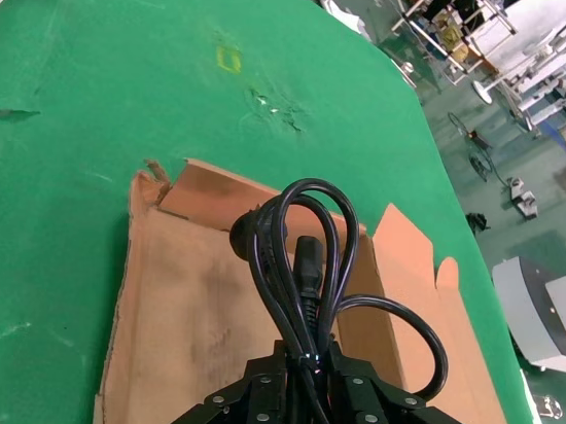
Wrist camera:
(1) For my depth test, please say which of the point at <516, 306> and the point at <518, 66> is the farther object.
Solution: The point at <518, 66>.
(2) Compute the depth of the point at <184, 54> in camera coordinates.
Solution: 0.41 metres.
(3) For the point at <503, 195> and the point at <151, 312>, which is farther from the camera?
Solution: The more distant is the point at <503, 195>.
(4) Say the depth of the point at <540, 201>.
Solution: Approximately 4.03 metres.
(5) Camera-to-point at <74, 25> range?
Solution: 0.34 metres, roughly.
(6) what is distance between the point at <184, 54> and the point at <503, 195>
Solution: About 3.67 metres apart.
